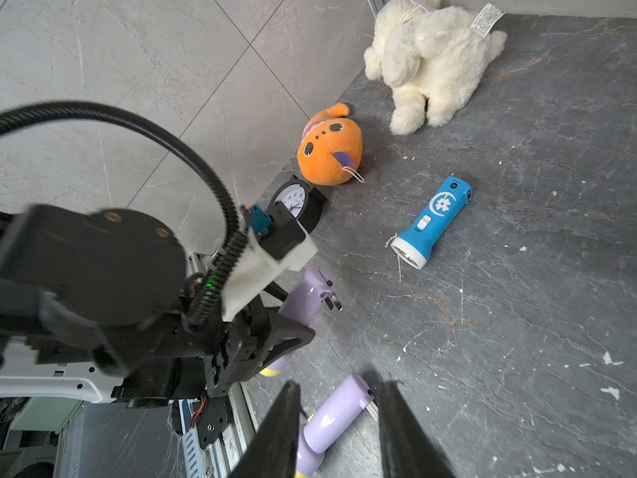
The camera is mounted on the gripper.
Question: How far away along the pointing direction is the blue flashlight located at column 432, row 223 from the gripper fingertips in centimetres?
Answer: 23.8 cm.

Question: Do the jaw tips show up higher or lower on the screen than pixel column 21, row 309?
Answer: Lower.

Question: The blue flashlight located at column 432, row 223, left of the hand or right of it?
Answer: Right.

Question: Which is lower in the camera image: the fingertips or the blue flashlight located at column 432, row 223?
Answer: The fingertips.

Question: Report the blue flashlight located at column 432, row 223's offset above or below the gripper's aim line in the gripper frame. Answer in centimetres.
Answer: Down by 4.2 cm.

